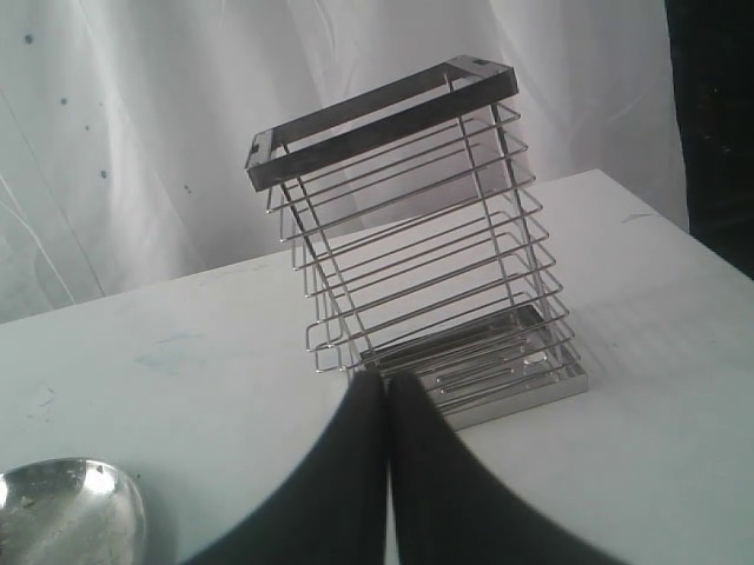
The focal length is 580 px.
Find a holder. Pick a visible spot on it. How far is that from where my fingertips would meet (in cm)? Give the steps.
Where the fingertips would meet: pixel (383, 421), depth ≈ 12.0 cm
Holder: pixel (412, 247), depth ≈ 64.7 cm
Forward = object depth - fingertip depth = 64.7 - 12.0 = 52.7 cm
Right of the fingertips ≈ 4.0 cm
Down from the fingertips ≈ -4.5 cm
Total distance = sqrt(forward^2 + right^2 + down^2) = sqrt(52.7^2 + 4.0^2 + (-4.5)^2) = 53.0 cm
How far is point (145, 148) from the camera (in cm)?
75.0
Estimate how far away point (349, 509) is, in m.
0.07
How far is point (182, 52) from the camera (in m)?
0.70
